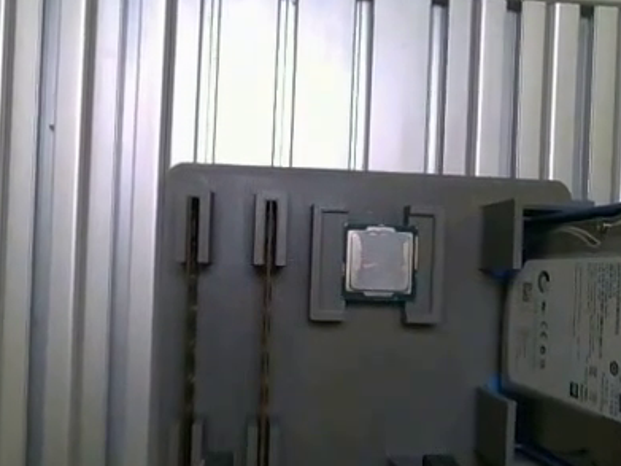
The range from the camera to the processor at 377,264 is 30 cm.
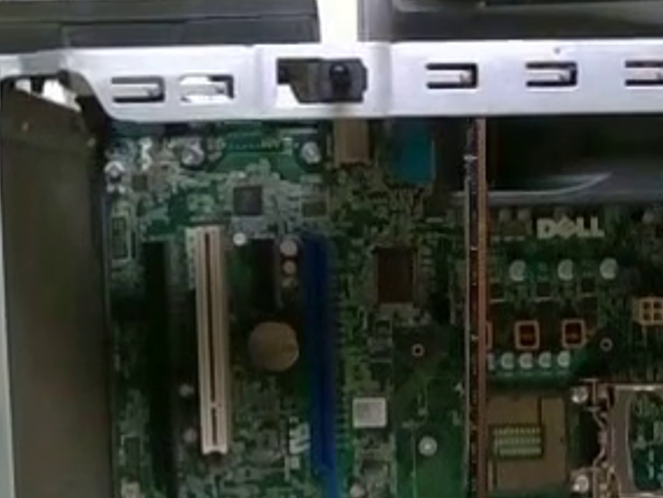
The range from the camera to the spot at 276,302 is 36 cm.
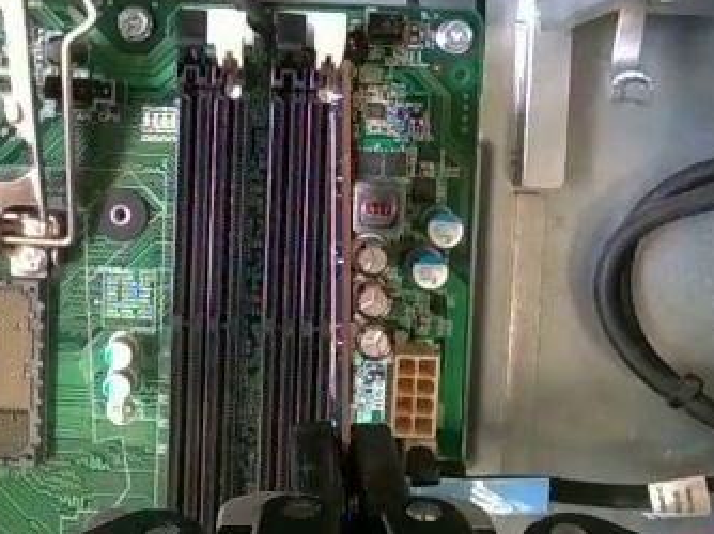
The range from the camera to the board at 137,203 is 19 cm.
